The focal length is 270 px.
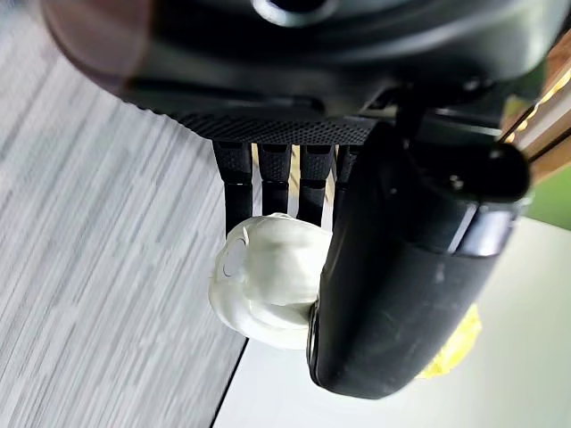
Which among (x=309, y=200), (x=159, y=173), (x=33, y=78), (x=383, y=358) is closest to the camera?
(x=383, y=358)

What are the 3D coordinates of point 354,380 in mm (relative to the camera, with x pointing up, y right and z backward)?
(-44, 16, -77)

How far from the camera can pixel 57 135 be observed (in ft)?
2.190

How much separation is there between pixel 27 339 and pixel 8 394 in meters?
0.166

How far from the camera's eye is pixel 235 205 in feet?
0.489

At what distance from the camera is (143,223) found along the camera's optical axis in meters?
0.990

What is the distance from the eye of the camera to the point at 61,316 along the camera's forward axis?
0.815 metres

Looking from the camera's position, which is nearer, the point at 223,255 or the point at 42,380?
the point at 223,255

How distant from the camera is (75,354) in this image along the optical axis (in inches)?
35.55

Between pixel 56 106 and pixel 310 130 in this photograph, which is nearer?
pixel 310 130

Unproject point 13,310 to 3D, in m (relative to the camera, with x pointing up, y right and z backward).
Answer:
(-0.220, -0.738, -0.691)

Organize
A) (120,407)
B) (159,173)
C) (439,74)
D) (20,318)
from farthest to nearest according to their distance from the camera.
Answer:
1. (120,407)
2. (159,173)
3. (20,318)
4. (439,74)

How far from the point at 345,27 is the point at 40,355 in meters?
1.149

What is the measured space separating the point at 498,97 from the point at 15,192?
0.907 m

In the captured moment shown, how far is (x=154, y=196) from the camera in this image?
3.287 ft

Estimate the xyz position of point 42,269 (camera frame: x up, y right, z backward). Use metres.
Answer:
(-0.119, -0.694, -0.730)

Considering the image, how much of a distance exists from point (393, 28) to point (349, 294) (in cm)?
5.3

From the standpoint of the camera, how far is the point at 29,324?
737mm

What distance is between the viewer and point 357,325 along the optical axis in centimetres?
6.6

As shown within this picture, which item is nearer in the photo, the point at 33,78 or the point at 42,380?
the point at 33,78

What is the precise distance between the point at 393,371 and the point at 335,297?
0.025m

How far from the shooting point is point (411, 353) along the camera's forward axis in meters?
0.067

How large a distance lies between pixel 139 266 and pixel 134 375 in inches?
22.38
